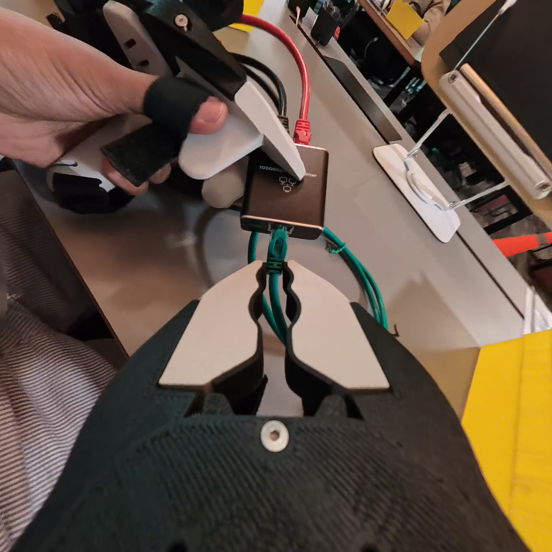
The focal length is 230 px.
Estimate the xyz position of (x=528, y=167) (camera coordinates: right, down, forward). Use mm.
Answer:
(330, -142, 303)

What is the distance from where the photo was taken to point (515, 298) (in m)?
0.491

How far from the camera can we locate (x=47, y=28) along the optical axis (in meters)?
0.101

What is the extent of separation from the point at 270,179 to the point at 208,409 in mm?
127

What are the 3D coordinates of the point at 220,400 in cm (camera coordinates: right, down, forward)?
(-1.4, 3.2, 6.0)

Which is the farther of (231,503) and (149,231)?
(149,231)

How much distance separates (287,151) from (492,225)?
2180 millimetres

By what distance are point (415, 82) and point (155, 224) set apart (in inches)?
89.53

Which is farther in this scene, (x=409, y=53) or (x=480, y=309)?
(x=409, y=53)

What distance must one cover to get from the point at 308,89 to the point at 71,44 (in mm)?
141

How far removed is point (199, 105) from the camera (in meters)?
0.122

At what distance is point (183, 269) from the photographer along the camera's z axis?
176 millimetres

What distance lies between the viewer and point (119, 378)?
65mm

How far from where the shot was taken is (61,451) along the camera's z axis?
166 millimetres

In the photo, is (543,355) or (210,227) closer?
(210,227)

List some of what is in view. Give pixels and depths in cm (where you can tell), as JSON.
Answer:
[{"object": "green cord", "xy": [276, 286]}, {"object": "switch", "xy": [285, 197], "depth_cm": 14.2}, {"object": "table", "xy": [143, 262], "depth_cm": 16.4}]

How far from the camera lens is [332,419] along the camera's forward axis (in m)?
0.054

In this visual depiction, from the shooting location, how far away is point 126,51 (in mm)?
142
